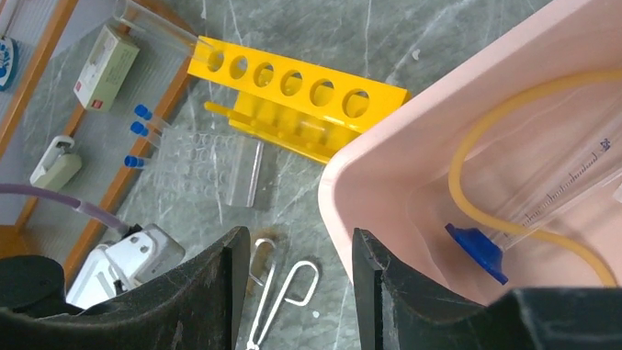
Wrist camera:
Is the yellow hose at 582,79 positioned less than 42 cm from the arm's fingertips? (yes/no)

Yes

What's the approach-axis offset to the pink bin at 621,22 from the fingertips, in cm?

11.2

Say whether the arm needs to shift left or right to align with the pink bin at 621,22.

right

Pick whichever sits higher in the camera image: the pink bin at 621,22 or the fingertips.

The pink bin at 621,22

